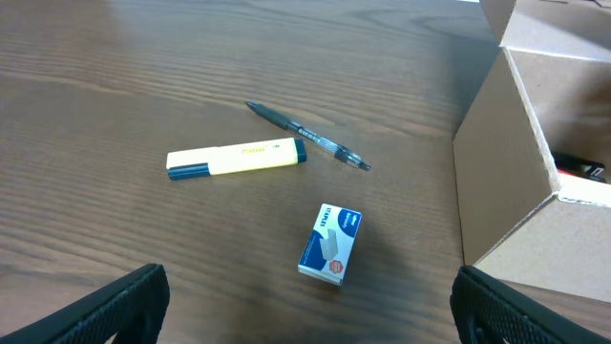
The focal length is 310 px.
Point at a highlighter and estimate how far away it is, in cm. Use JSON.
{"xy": [208, 161], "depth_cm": 25.8}
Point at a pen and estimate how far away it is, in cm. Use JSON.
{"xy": [342, 153], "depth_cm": 27.9}
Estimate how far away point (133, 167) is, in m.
0.270
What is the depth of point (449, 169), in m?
0.278
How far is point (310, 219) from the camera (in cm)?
24.2
